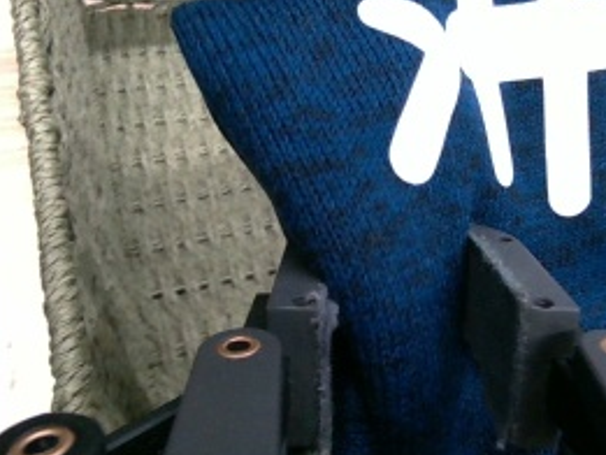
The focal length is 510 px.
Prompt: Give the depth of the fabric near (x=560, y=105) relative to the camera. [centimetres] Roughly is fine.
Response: Looks like 11 centimetres.

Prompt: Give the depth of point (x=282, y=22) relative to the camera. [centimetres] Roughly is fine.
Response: Looks like 8 centimetres.

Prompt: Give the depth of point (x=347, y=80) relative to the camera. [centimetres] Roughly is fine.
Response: Looks like 9 centimetres.

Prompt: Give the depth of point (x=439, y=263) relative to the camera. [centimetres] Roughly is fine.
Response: Looks like 9 centimetres.

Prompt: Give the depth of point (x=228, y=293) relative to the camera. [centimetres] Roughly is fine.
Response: Looks like 24 centimetres.

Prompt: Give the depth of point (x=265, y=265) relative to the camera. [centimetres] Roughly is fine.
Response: Looks like 25 centimetres.

